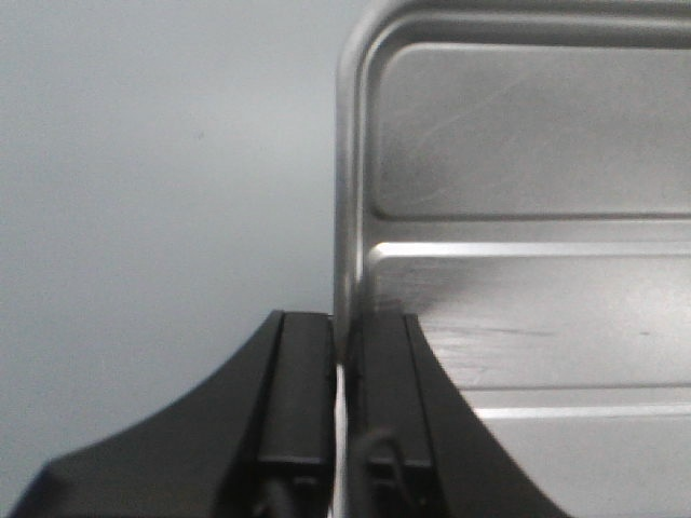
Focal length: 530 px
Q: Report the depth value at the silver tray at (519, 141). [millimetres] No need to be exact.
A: 123
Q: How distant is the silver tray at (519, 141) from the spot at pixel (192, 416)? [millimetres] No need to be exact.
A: 91
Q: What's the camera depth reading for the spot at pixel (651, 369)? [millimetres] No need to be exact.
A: 140
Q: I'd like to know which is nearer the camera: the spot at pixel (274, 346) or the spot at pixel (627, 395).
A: spot at pixel (274, 346)
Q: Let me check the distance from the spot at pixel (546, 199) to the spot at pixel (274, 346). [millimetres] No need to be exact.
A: 73
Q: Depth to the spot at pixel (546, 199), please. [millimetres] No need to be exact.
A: 127
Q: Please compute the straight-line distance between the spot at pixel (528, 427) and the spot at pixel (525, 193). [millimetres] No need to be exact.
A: 65
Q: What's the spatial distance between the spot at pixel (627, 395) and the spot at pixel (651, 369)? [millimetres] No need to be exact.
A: 9
